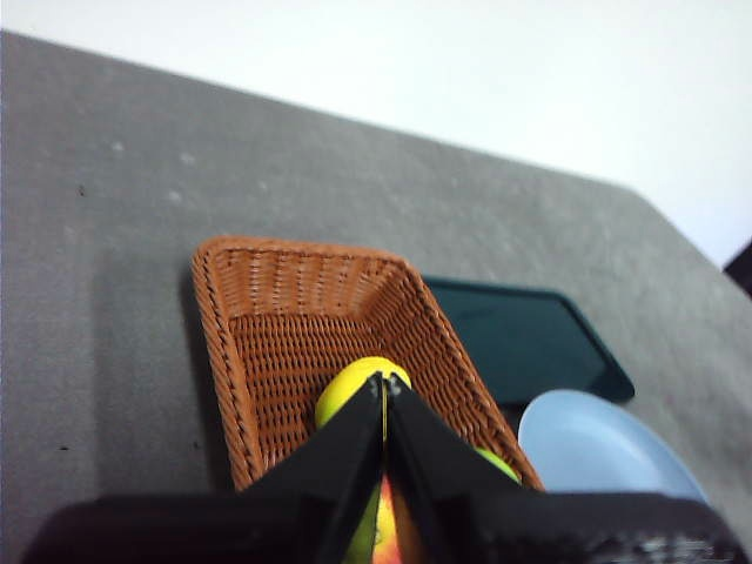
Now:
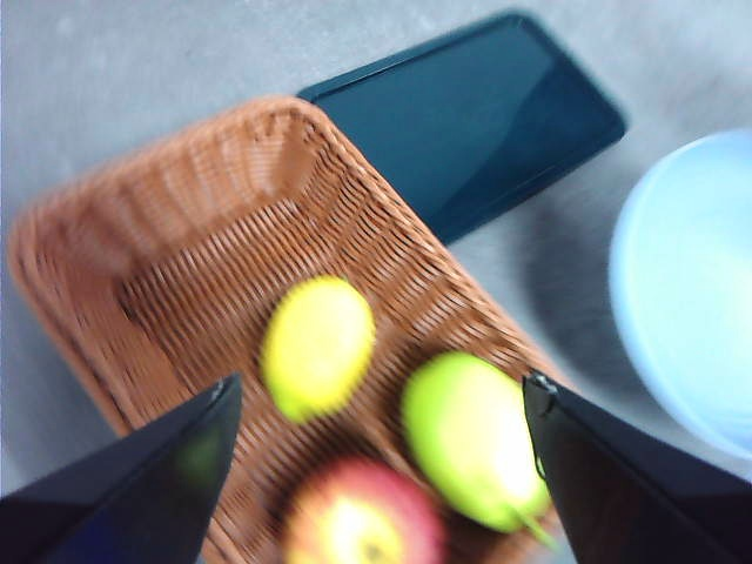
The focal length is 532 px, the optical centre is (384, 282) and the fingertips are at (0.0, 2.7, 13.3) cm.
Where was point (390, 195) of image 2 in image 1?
[451, 334]
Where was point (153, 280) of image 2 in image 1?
[256, 322]
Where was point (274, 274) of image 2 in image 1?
[341, 361]
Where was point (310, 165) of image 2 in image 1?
[396, 304]
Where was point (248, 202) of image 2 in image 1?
[339, 315]
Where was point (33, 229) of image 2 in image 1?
[215, 244]
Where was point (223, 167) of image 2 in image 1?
[338, 280]
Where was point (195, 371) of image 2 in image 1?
[260, 391]
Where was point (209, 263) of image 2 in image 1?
[298, 331]
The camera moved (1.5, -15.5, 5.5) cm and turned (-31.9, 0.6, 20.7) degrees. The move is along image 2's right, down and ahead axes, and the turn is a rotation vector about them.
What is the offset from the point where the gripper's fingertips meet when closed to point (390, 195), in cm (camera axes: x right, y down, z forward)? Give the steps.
Same point in image 1: (451, 334)
Lens distortion: small
Without the rotation = (451, 334) rotated by (31.9, -0.6, -20.7) degrees = (410, -5)
Disparity in y = -5 - 195 = -200 px
Pixels from centre = -5 - 282 = -287 px
Depth = (focal length * move down - pixels from centre * move ahead) / disparity = (532 * (-15.5) - (-287) * 5.5) / (-200) = (-8246 - (-1578.5)) / (-200) = -6667.5 / (-200) = 33.3 cm
Right of the camera = (x - centre x) * depth / focal length = (390 - 384) * 33.3 / 532 = 0.4 cm
Down from the camera = (y - centre y) * depth / focal length = (195 - 282) * 33.3 / 532 = -5.4 cm
From the fingertips = (right, down, depth) - fingertips = (0.4, -5.4, 33.3) - (0.0, 2.7, 13.3) = (0.4, -8.1, 20.0) cm
Would closing now pinch that exact spot? no
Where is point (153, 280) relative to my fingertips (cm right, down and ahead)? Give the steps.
Same point in image 1: (256, 322)
Lens distortion: small
Without the rotation = (256, 322) rotated by (31.9, -0.6, -20.7) degrees = (205, 63)
Disparity in y = 63 - 280 = -217 px
Pixels from centre = 63 - 282 = -219 px
Depth = (focal length * move down - pixels from centre * move ahead) / disparity = (532 * (-15.5) - (-219) * 5.5) / (-217) = (-8246 - (-1204.5)) / (-217) = -7041.5 / (-217) = 32.4 cm
Right of the camera = (x - centre x) * depth / focal length = (153 - 384) * 32.4 / 532 = -14.1 cm
Down from the camera = (y - centre y) * depth / focal length = (280 - 282) * 32.4 / 532 = -0.1 cm
From the fingertips = (right, down, depth) - fingertips = (-14.1, -0.1, 32.4) - (0.0, 2.7, 13.3) = (-14.1, -2.8, 19.1) cm
Would closing now pinch that exact spot? no
